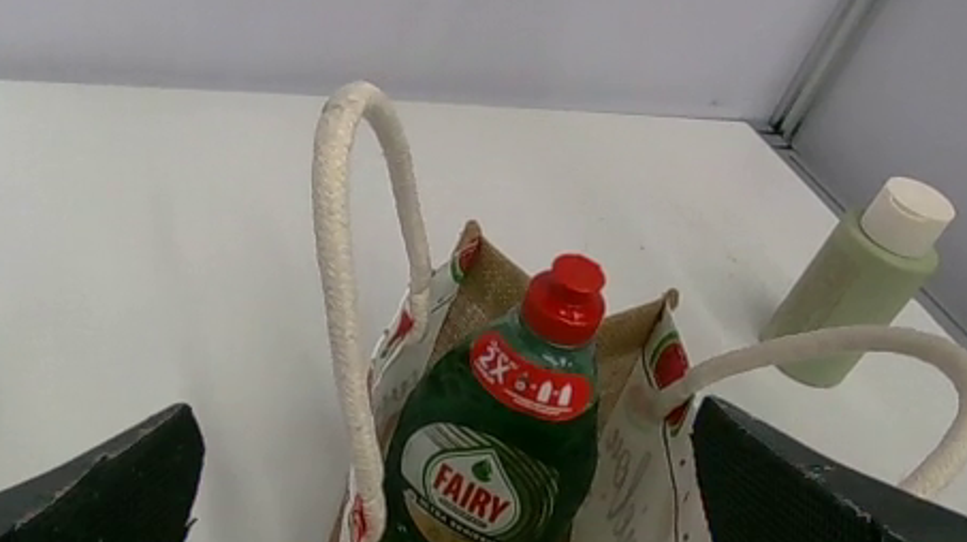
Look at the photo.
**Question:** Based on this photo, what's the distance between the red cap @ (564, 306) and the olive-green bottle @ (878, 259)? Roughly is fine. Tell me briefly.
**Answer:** About 0.34m, straight-line.

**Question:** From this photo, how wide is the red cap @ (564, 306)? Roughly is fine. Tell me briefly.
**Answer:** 0.03m, roughly.

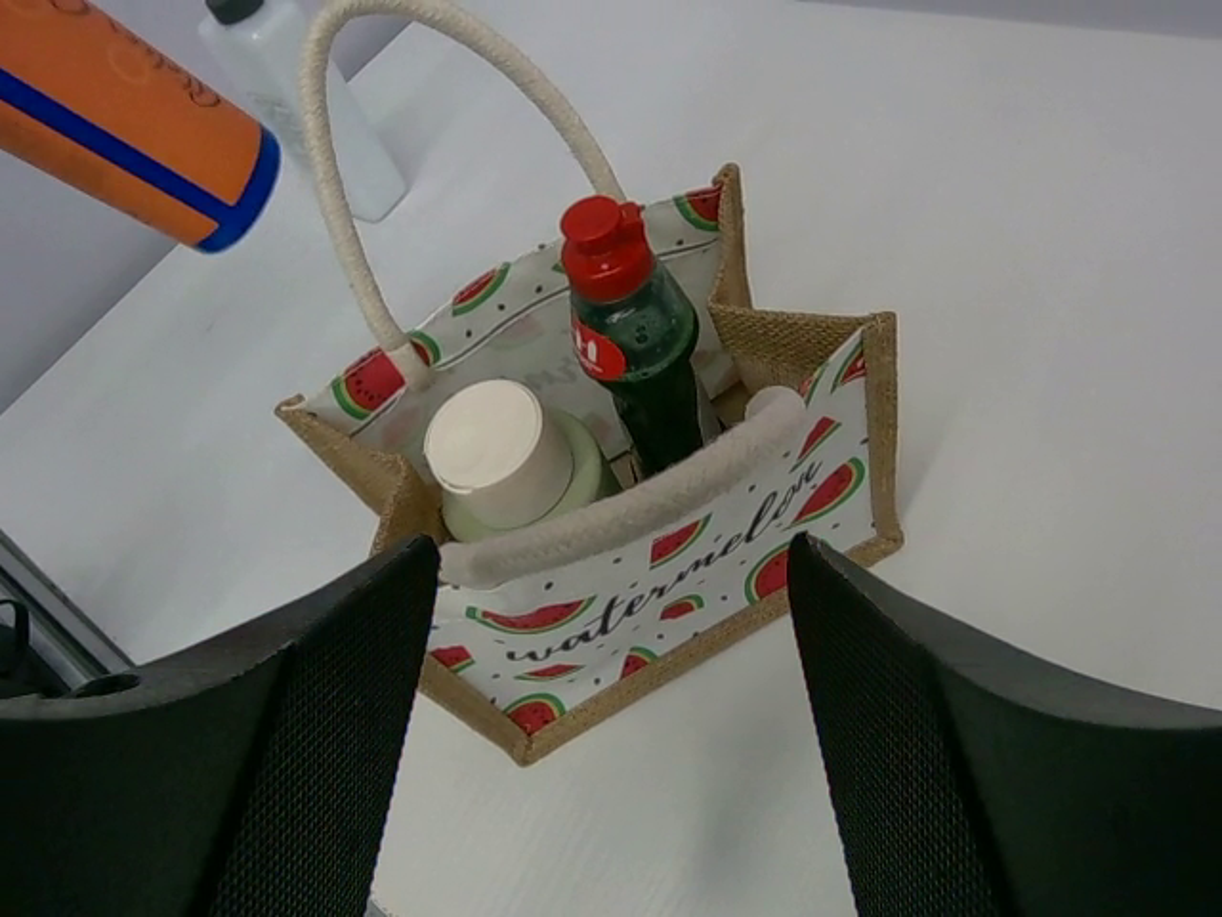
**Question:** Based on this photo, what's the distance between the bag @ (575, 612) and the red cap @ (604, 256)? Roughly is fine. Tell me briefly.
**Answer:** About 0.12m, straight-line.

